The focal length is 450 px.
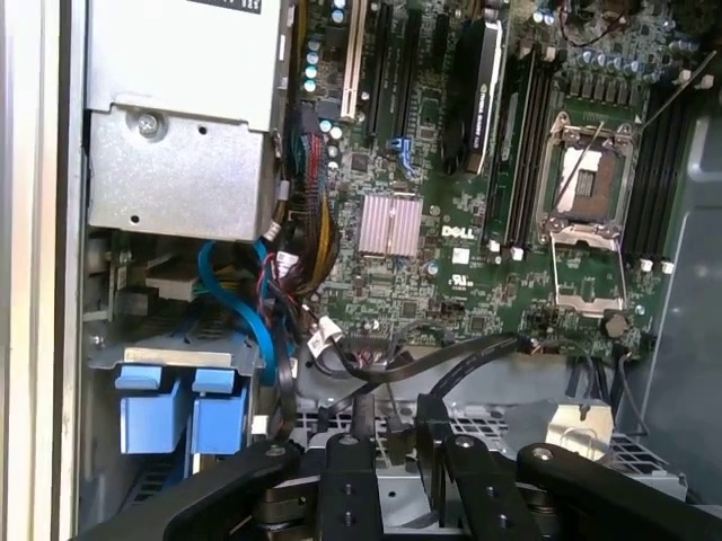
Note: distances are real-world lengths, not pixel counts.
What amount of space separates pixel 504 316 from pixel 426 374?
7.9 cm

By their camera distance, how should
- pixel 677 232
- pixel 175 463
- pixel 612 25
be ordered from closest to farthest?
pixel 175 463 < pixel 612 25 < pixel 677 232

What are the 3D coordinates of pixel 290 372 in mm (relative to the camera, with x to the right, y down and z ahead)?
(-38, 52, 238)

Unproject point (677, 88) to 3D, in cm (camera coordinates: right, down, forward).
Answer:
(24.3, -14.4, 33.9)

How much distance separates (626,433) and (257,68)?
39.7 centimetres

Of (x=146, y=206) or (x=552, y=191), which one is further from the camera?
(x=552, y=191)

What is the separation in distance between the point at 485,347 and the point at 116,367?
26.4 centimetres

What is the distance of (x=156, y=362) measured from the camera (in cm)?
18.8

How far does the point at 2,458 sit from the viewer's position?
6.55 inches

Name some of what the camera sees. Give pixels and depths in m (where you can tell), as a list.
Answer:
- thin blue wire (239, 306)
- white connector (581, 428): 0.291 m
- perforated cage wall (480, 428)

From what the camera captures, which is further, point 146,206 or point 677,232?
point 677,232

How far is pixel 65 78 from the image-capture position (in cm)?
15.4

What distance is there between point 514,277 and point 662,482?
0.177 metres

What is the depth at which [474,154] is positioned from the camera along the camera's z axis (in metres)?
0.258

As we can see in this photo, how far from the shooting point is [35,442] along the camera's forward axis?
16.9cm

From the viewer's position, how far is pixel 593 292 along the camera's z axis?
1.208ft

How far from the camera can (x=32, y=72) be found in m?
0.150

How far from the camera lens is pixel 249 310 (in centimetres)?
24.2
